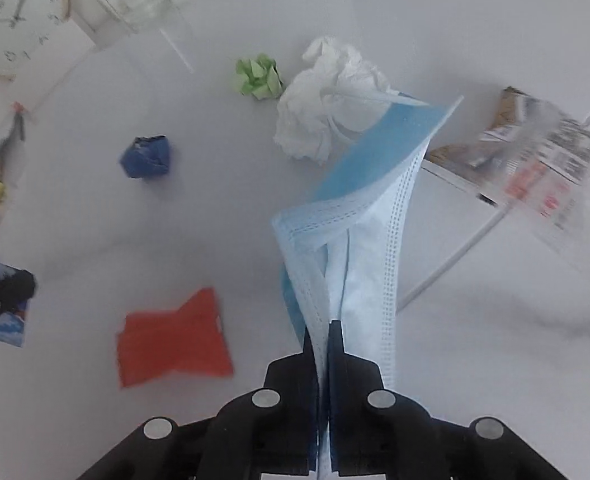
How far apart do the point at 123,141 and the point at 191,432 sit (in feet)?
1.061

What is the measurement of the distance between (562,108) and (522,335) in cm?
16.3

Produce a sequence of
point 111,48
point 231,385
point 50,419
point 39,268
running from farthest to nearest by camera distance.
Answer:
point 111,48, point 39,268, point 50,419, point 231,385

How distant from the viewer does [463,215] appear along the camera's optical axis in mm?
177

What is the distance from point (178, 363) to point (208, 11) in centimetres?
41.3

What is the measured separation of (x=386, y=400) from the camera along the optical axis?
2.89 inches

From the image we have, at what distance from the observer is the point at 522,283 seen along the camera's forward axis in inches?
6.04

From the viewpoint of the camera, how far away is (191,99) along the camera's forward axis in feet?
0.969

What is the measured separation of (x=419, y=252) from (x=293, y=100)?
0.127m

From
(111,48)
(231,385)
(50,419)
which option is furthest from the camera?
(111,48)

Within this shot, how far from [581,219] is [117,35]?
2.191 feet

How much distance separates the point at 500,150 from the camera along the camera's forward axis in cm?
14.9

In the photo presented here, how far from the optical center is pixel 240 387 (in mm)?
186

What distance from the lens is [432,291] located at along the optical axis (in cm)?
17.0

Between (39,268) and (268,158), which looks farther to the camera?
(39,268)

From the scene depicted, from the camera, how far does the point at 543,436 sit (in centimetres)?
12.0

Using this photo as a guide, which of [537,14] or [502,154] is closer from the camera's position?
[502,154]

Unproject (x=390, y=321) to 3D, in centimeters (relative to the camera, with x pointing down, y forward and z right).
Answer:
(3.3, 13.4, 3.9)

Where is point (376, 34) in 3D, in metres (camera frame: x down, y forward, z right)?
(-0.177, 0.252, 0.066)

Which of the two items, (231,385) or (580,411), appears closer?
(580,411)

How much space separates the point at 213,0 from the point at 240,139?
28.9cm

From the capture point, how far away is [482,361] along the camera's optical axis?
14.8cm

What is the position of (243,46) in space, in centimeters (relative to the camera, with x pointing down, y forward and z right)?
(-19.3, 30.3, -5.4)
